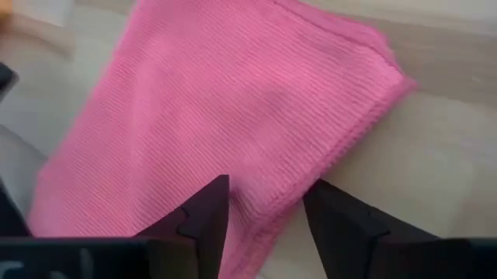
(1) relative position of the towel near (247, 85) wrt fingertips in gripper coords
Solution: 1.1 cm to the left, then 3.8 cm up, then 2.5 cm forward
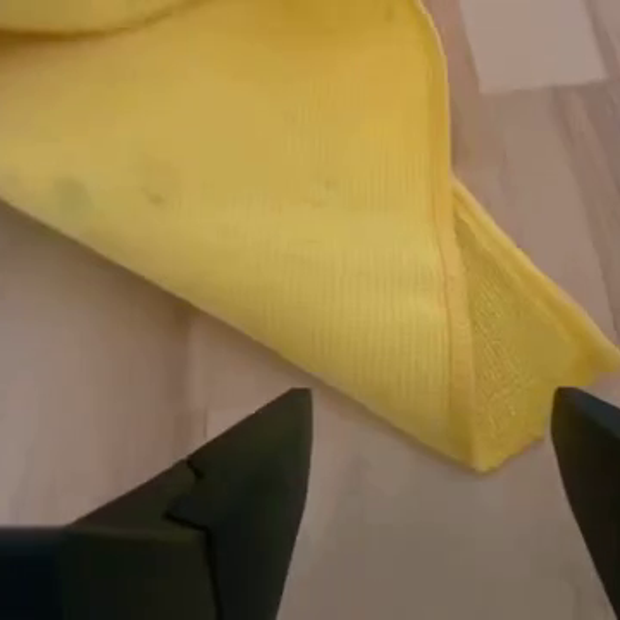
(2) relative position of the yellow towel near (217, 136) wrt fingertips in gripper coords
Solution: 6.1 cm to the left, then 4.7 cm up, then 7.0 cm forward
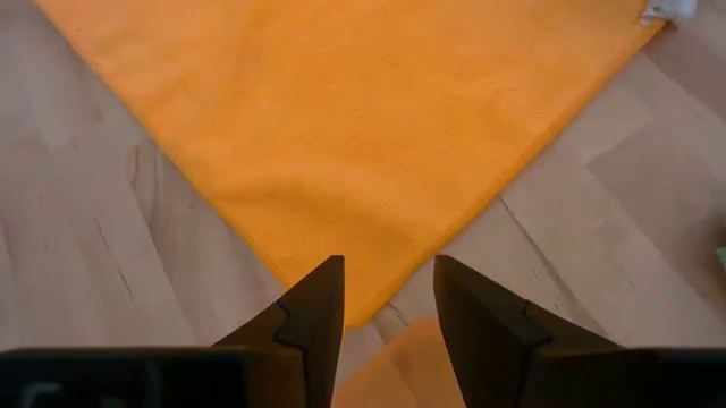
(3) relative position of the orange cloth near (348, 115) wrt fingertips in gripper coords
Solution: 1.8 cm to the left, then 2.9 cm up, then 12.9 cm forward
